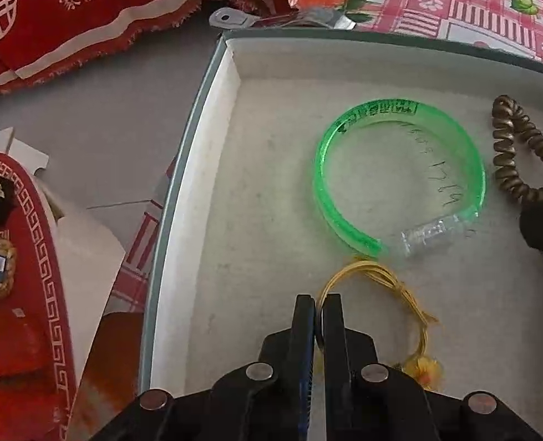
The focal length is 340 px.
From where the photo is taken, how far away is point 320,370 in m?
0.13

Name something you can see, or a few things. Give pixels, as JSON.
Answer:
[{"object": "green bangle", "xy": [401, 176]}]

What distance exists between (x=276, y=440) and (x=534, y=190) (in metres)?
0.15

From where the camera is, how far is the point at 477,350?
4.66 inches

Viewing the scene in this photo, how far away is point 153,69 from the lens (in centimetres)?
92.5

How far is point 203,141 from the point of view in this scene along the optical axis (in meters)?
0.15

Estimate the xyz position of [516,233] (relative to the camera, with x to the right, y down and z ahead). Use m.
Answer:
(0.112, 0.007, 0.129)

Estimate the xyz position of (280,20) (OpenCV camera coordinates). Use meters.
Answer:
(0.002, -0.134, 0.202)

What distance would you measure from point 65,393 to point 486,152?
513 millimetres

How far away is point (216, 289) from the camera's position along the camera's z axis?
150mm

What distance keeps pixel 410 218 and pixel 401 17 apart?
144 mm

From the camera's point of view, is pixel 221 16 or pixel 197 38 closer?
pixel 221 16

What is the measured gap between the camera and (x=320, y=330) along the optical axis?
11.1 centimetres

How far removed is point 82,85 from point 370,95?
3.753 feet

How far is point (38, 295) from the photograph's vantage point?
398 millimetres

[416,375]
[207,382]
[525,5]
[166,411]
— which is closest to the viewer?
[166,411]

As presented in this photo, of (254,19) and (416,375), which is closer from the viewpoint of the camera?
(416,375)

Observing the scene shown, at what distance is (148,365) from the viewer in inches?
4.50
